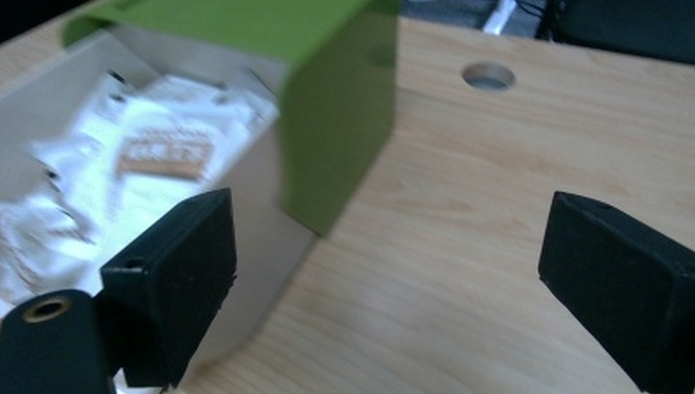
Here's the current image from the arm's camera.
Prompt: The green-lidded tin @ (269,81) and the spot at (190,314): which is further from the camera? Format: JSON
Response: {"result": "green-lidded tin @ (269,81)"}

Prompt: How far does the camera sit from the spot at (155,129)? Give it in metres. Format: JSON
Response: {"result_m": 0.188}

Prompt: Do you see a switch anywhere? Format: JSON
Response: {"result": false}

